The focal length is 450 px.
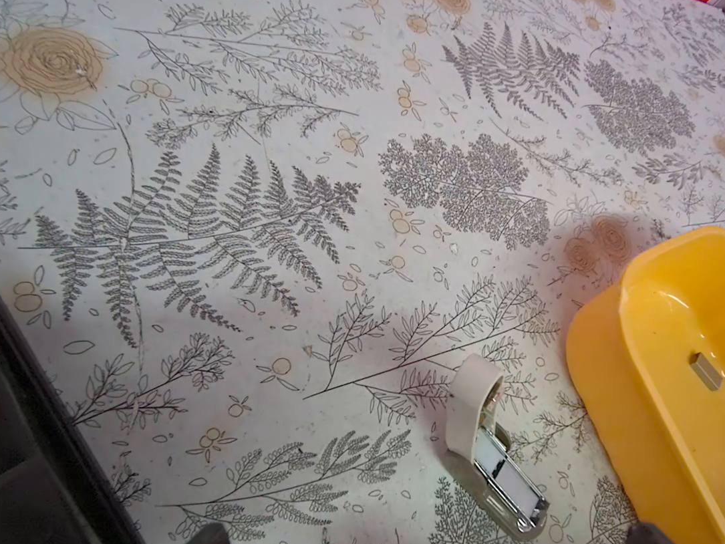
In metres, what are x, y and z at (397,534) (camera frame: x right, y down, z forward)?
(0.018, 0.118, 0.212)

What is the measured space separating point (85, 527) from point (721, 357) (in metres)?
0.386

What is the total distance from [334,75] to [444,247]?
13.4cm

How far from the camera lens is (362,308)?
253 mm

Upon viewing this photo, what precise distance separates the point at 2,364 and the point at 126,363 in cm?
4.5

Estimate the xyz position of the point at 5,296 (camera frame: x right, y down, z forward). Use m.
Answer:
(-0.148, 0.010, 0.216)

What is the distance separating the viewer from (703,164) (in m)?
0.412

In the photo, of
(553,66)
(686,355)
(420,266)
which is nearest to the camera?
(420,266)

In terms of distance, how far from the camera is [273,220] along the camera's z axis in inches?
10.29

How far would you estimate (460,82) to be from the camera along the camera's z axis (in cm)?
35.1

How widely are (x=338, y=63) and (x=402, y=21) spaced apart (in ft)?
0.257

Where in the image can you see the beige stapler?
[486, 446]

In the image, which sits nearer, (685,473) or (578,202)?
(685,473)

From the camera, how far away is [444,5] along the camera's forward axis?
0.382 metres

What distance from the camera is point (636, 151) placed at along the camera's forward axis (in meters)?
0.385

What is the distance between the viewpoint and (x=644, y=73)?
1.448 feet

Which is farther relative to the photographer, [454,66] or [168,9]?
[454,66]

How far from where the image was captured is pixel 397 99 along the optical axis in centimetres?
32.4
